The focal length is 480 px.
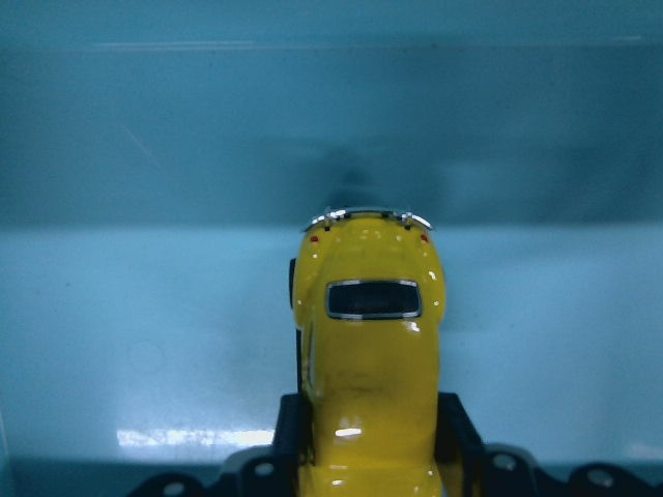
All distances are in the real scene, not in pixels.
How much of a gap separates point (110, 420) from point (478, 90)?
0.18 metres

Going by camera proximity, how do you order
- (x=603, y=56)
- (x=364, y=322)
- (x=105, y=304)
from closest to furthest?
(x=364, y=322), (x=603, y=56), (x=105, y=304)

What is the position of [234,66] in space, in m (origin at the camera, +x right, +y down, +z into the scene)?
(-0.034, -0.059, 0.159)

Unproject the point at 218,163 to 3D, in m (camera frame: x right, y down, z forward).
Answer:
(-0.042, -0.029, 0.166)

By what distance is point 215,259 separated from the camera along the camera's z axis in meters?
0.17

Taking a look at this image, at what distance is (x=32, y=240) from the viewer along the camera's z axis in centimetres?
17.4

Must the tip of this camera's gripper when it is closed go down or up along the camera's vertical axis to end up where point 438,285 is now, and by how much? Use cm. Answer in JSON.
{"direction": "up", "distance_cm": 4.8}

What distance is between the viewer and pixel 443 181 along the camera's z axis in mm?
166

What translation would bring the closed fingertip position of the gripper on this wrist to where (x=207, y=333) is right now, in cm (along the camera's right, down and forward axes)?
(-6.0, -2.7, 2.1)

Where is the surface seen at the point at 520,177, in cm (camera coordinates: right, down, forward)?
(6.3, -2.3, 16.5)

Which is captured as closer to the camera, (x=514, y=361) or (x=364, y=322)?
(x=364, y=322)

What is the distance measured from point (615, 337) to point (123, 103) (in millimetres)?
195

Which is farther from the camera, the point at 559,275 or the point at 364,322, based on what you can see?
the point at 559,275

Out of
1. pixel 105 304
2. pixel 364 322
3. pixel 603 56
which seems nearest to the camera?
pixel 364 322

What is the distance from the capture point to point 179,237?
0.17 m

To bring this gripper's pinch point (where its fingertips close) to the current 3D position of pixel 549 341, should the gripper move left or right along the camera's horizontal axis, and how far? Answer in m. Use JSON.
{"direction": "right", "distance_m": 0.068}

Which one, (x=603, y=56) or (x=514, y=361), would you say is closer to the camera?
(x=603, y=56)

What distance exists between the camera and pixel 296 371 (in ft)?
0.60

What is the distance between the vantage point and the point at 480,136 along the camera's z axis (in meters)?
0.16

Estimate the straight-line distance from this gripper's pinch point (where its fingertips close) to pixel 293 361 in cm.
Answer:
3.9

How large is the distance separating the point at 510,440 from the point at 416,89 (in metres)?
0.14

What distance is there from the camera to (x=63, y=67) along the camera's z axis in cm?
16.0

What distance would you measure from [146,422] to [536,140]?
0.18m

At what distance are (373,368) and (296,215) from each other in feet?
0.20

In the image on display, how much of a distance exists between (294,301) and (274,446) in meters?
0.04

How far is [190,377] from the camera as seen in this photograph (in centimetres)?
18.4

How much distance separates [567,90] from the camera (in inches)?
6.23
